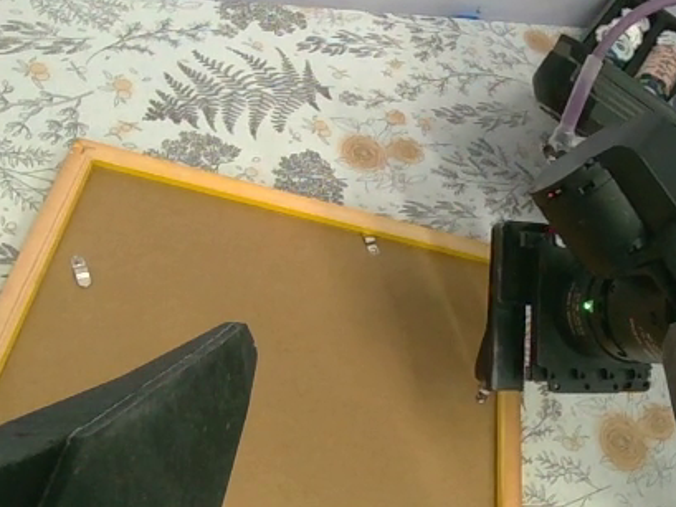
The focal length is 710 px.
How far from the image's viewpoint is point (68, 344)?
46.5 cm

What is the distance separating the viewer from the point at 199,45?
2.066 ft

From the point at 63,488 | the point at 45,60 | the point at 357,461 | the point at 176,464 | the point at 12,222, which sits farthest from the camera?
the point at 45,60

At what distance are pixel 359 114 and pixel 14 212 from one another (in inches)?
10.85

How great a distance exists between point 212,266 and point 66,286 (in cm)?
8.9

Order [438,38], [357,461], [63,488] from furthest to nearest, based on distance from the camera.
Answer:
[438,38] → [357,461] → [63,488]

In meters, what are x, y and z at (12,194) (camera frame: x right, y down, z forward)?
(-0.211, -0.040, 0.515)

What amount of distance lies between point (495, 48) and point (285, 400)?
451mm

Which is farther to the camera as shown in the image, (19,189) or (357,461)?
(19,189)

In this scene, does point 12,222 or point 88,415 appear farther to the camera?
point 12,222

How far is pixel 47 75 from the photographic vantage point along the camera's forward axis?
22.61 inches

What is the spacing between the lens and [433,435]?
1.570 ft

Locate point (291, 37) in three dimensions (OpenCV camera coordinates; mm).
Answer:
(-40, -198, 664)

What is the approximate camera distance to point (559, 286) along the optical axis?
389 millimetres

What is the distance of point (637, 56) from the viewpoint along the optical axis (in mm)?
701

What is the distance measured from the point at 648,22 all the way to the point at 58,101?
1.992 ft

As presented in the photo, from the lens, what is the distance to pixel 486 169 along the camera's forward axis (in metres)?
0.63

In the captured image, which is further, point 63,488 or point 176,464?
point 176,464

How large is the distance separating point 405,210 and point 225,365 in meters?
0.46

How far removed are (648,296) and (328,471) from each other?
0.773 ft

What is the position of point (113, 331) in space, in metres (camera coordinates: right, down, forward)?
(-0.136, 0.048, 0.475)

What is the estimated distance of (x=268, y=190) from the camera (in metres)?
0.55

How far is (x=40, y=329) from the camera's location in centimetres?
46.7
